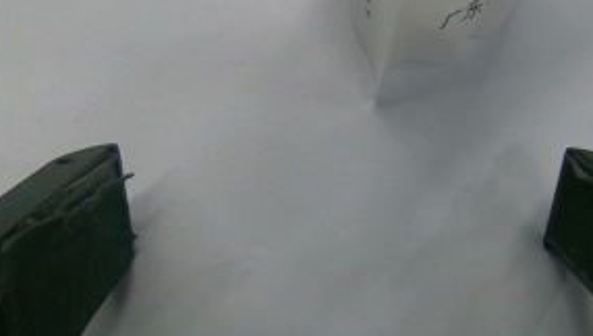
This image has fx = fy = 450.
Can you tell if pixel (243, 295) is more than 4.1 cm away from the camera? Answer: Yes.
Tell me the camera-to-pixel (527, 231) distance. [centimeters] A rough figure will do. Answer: 10
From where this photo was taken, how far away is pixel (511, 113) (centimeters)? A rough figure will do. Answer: 11
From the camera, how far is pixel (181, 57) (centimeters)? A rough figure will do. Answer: 12
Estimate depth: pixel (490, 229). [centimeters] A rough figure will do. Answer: 10
